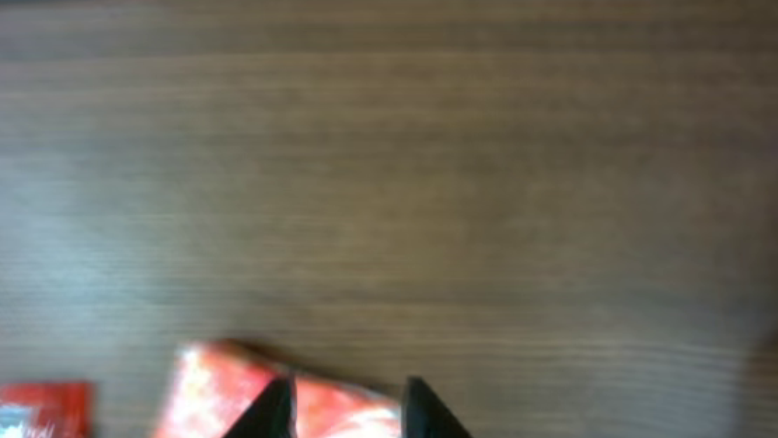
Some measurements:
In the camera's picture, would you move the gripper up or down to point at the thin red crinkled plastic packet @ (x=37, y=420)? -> down
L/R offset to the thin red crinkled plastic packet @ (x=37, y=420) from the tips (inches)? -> left: 4.3 inches
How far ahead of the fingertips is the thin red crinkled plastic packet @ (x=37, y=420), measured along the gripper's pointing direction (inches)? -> ~1.7 inches
